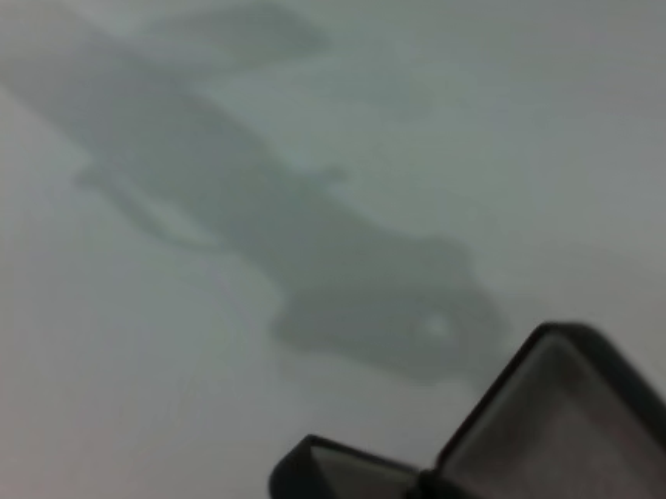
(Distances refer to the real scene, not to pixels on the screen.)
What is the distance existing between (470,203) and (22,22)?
21.8 cm

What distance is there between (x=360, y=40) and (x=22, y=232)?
212mm

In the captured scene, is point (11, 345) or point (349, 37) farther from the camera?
point (349, 37)

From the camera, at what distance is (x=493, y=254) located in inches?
14.70

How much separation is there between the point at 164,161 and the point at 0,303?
3.74 inches

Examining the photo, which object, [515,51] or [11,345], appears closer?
[11,345]

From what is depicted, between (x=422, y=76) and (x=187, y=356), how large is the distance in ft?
0.701

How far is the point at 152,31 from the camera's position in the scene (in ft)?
1.442

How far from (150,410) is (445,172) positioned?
177 mm

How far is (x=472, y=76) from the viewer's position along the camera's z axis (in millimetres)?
467

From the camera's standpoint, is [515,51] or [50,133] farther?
[515,51]

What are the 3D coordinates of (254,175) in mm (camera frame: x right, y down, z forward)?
(-32, -30, 377)

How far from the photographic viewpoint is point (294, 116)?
0.412 m

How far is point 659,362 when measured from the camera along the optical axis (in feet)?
1.151

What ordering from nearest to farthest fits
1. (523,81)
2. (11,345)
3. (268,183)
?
1. (11,345)
2. (268,183)
3. (523,81)

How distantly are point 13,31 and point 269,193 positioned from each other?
0.483 ft

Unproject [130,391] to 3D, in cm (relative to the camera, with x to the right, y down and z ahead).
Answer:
(-6.3, 4.4, 29.1)

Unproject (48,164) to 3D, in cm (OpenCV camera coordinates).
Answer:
(-10.9, -3.3, 35.7)

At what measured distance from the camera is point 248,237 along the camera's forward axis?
1.150 ft

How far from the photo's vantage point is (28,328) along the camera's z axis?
0.299m

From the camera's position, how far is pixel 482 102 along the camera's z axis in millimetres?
451

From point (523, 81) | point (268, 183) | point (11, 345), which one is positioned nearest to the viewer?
point (11, 345)

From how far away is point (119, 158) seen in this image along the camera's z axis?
368mm
